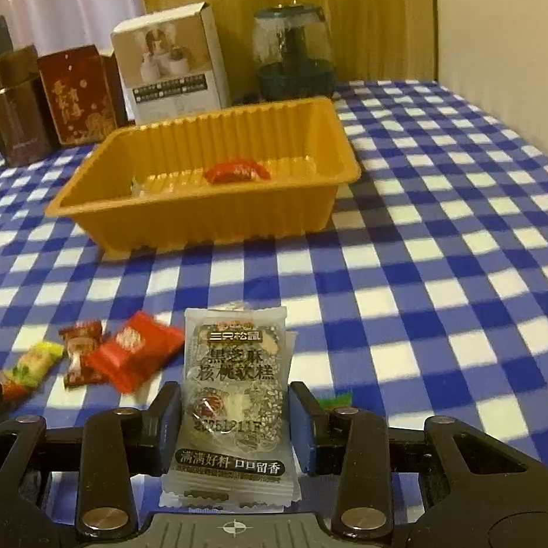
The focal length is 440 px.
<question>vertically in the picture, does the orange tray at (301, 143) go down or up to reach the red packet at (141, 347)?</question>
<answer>Down.</answer>
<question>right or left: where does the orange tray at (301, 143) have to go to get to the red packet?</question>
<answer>Left.</answer>
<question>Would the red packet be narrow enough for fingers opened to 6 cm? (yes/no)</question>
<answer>Yes.</answer>
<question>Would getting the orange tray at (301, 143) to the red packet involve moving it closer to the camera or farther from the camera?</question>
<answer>Closer.</answer>
